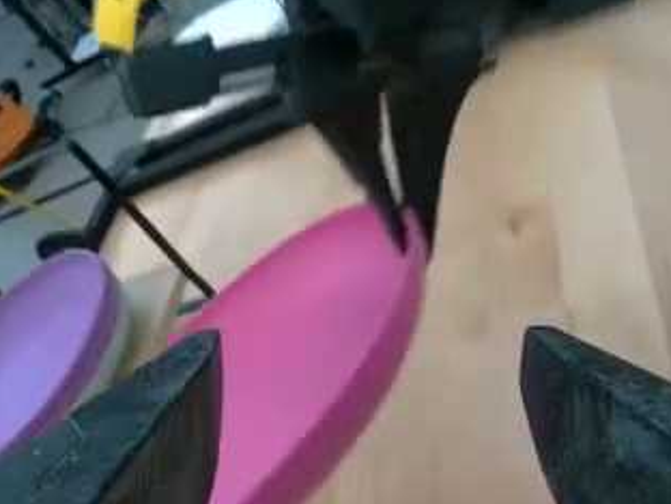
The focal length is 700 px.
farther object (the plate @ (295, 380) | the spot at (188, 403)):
plate @ (295, 380)
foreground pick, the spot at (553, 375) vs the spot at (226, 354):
spot at (553, 375)
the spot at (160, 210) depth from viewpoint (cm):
74.7
